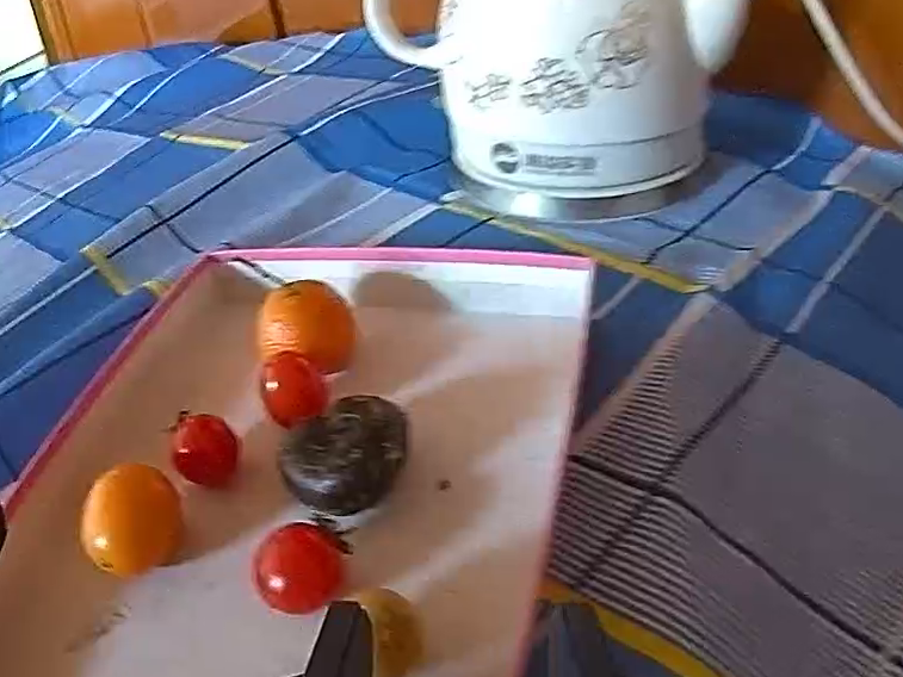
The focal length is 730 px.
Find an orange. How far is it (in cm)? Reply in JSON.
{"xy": [305, 318], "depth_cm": 28.1}
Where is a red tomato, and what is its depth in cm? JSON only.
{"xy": [298, 560], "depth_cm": 20.6}
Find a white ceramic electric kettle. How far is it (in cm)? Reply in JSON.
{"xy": [577, 49], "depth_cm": 31.0}
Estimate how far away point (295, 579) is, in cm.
20.5
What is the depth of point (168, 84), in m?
0.67
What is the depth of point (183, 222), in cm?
40.7
